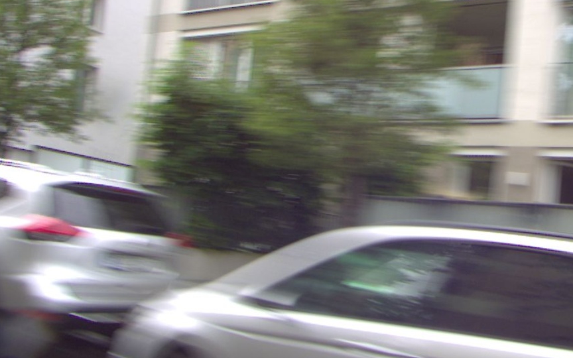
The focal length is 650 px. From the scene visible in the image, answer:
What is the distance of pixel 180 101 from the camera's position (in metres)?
10.8

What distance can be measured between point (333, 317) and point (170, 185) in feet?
23.8

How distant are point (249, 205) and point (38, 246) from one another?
6036mm

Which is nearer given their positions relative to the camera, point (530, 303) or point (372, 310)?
point (530, 303)

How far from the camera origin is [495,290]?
3.12 metres

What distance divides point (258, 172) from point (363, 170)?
2.74 meters

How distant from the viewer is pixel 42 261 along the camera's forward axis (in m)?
5.86

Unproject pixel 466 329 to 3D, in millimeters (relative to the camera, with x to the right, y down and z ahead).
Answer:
(906, 735, 3184)

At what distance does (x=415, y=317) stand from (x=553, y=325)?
713mm

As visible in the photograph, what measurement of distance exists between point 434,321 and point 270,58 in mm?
5934

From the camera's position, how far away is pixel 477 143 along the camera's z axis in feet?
39.6

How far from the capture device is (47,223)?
238 inches

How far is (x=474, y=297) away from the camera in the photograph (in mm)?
3273

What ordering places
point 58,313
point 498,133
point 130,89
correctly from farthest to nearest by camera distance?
1. point 130,89
2. point 498,133
3. point 58,313

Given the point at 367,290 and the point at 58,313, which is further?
the point at 58,313

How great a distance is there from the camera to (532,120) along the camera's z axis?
1148 centimetres

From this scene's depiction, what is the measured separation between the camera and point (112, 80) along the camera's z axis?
87.9 ft

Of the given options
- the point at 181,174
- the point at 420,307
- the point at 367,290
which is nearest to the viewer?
the point at 420,307

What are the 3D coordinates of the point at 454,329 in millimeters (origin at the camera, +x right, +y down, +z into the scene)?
(839, 730, 3168)

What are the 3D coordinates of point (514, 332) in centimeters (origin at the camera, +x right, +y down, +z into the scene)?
(107, 70, 293)

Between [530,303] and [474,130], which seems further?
[474,130]

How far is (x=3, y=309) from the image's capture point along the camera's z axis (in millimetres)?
5856

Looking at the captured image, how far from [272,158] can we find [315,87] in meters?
2.60
